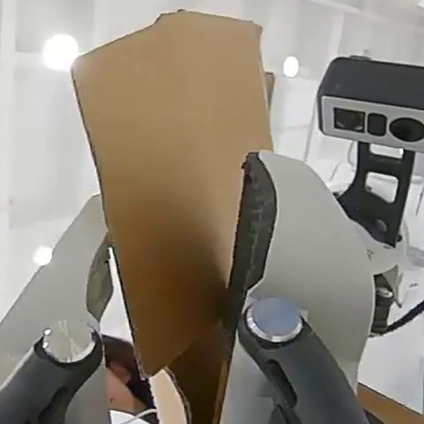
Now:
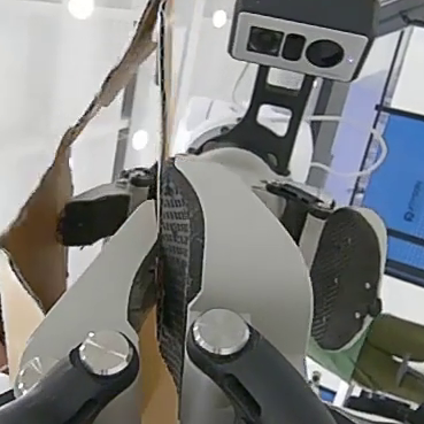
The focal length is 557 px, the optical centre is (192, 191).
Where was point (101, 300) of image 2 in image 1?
moved
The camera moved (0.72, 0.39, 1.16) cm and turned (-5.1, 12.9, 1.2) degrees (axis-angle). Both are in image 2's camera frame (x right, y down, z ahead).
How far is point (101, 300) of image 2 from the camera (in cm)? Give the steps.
In image 1: it moved, so can't triangulate
Estimated depth ≈ 10.2 cm
